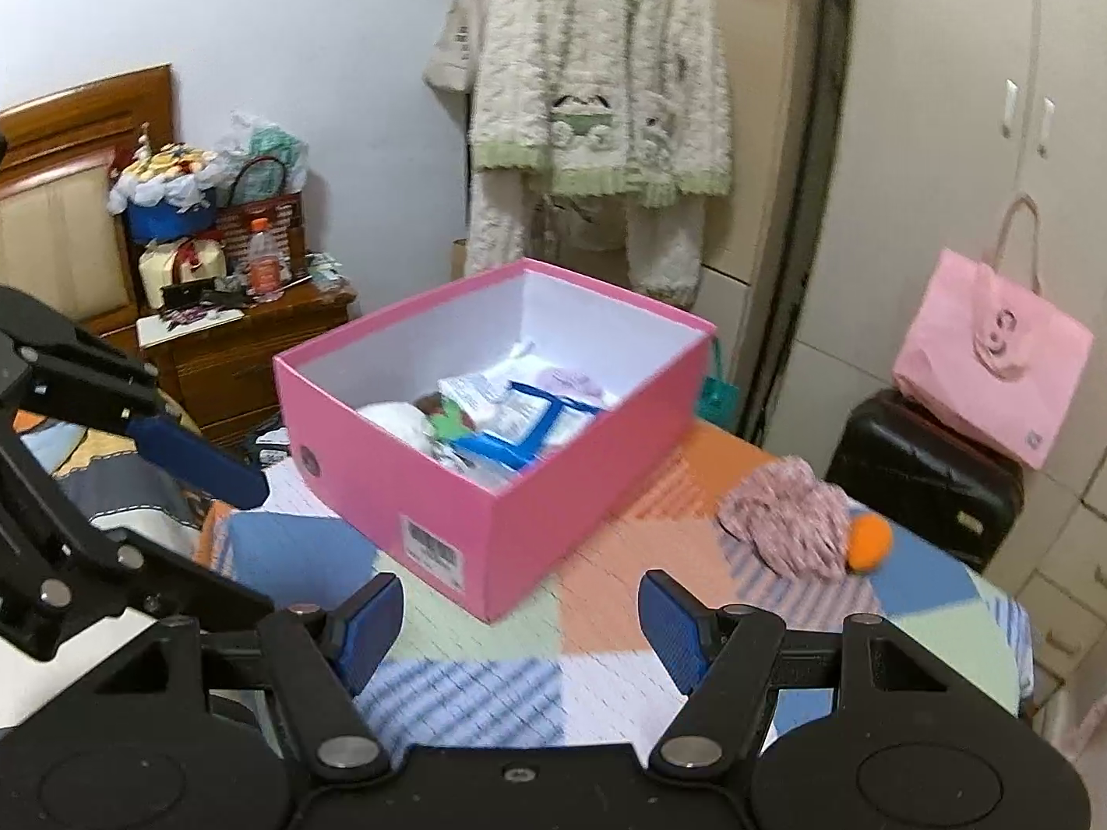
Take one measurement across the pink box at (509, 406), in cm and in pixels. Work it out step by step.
Actual size ≈ 23.8 cm
Edges: (410, 297), (612, 519)
Apparent size = √((612 − 410)² + (519 − 297)²) = 300 px
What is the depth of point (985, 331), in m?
0.691
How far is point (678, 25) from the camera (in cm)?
87.1
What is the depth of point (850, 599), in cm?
36.4
